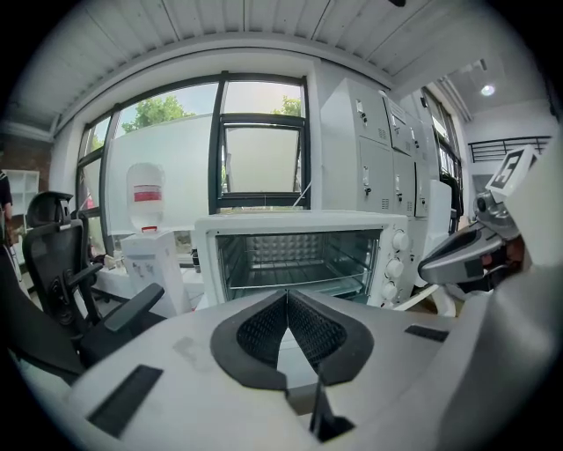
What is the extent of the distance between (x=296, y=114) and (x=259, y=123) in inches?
17.25

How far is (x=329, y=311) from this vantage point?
6.4 cm

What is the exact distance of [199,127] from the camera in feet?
3.328

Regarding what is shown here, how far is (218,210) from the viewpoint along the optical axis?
1.183m

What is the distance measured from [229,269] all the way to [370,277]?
1.025 feet

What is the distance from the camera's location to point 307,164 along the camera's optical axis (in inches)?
48.34

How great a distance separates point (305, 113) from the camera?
1142 mm

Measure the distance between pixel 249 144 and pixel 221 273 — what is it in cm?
140.1

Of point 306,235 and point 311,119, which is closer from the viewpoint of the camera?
point 306,235

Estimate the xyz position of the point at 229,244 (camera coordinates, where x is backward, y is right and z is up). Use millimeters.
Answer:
(-253, -112, -39)

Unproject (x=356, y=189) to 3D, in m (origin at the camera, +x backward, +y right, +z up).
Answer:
(-0.644, 0.380, 0.188)

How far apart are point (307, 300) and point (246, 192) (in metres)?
1.250

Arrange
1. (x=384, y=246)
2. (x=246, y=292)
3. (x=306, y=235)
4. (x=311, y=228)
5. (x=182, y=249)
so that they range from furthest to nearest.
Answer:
(x=182, y=249), (x=306, y=235), (x=246, y=292), (x=384, y=246), (x=311, y=228)

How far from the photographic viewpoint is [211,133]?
1.002 metres

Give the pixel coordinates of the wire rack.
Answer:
(295, 276)

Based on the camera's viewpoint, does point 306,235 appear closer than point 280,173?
Yes

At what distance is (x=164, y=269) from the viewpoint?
65.4cm

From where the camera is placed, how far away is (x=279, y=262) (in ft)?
1.522
